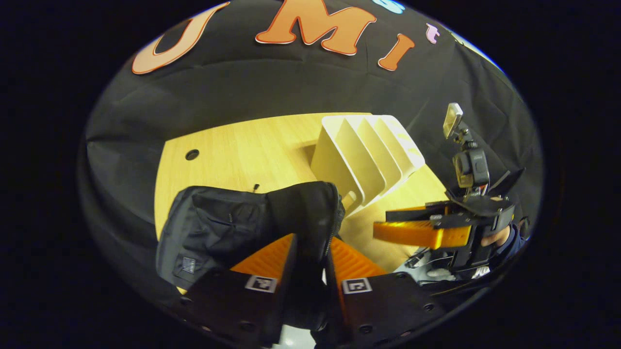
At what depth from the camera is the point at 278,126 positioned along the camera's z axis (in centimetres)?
61.2

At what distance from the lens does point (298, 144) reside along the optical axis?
0.567 meters

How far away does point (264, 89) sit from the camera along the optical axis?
472 millimetres

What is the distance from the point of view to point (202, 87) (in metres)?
0.335

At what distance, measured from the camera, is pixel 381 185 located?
37.2 centimetres

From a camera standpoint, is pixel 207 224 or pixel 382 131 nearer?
pixel 207 224

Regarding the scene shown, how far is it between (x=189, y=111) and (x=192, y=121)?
0.060 metres

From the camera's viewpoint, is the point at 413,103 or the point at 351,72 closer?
the point at 351,72

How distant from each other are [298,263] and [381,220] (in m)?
0.421

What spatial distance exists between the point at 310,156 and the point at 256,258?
0.478 m

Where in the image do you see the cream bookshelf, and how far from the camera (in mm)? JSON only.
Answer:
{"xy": [364, 155], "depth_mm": 391}

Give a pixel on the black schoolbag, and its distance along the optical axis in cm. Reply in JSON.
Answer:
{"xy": [228, 228], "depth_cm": 29.0}

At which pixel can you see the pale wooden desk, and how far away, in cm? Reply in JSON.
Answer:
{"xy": [233, 150], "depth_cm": 49.7}

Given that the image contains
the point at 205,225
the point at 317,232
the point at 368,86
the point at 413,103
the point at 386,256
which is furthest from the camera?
the point at 413,103

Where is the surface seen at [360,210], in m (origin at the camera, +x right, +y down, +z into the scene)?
(0.158, 0.113, 0.447)

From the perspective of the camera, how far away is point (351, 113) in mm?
785

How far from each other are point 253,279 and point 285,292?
0.061ft

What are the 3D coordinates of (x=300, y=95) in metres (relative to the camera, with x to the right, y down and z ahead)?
(-0.037, -0.391, 0.570)

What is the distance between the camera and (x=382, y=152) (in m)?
0.401

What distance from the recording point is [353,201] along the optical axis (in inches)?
14.35
